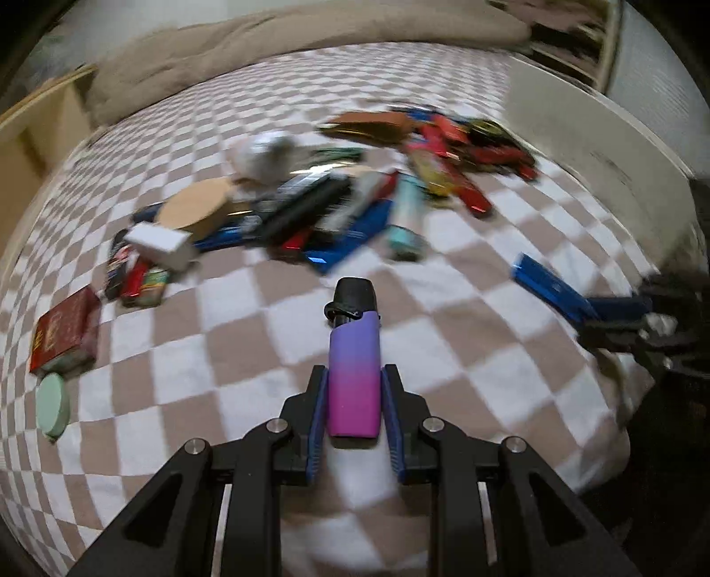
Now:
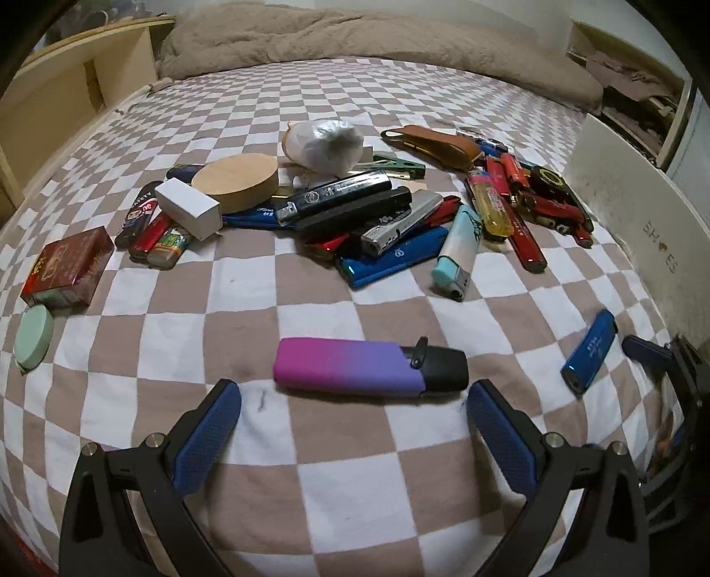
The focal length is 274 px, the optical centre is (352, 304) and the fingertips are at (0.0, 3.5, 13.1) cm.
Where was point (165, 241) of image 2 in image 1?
[148, 281]
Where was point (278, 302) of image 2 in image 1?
[262, 305]
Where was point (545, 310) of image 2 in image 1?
[501, 251]
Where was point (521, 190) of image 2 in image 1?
[460, 147]
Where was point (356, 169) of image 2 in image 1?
[298, 169]
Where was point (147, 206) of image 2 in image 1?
[123, 255]
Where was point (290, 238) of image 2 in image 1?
[258, 246]
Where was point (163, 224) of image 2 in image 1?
[142, 267]
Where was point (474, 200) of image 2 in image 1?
[416, 167]
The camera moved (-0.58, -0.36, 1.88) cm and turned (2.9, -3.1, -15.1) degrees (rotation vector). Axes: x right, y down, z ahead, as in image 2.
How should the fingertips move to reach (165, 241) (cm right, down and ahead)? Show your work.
Match in image 1: (148, 281)
Lens distortion: too large to triangulate
Depth ≈ 14.5 cm
Right of the camera ≈ -12.3 cm
Down from the camera ≈ -4.1 cm
Offset = (right, down, depth) - fingertips = (-12.3, -4.1, 14.5) - (0.0, 3.5, 13.1) = (-12.3, -7.6, 1.4) cm
Between the fingers? no
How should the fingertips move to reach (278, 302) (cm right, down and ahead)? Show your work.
Match in image 1: (262, 305)
Lens distortion: small
With the camera's turn undone = (262, 305) rotated by (-2.9, 3.1, 15.1) degrees = (279, 297)
Parallax in y = 297 - 302 = -5 px, too small to triangulate
Depth ≈ 13.6 cm
Right of the camera = (x - centre x) × depth / focal length = (278 - 352) × 13.6 / 274 = -3.7 cm
Down from the camera = (y - centre y) × depth / focal length = (302 - 304) × 13.6 / 274 = -0.1 cm
Offset = (right, down, depth) - fingertips = (-3.7, -0.1, 13.6) - (0.0, 3.5, 13.1) = (-3.7, -3.6, 0.5) cm
Between the fingers? no
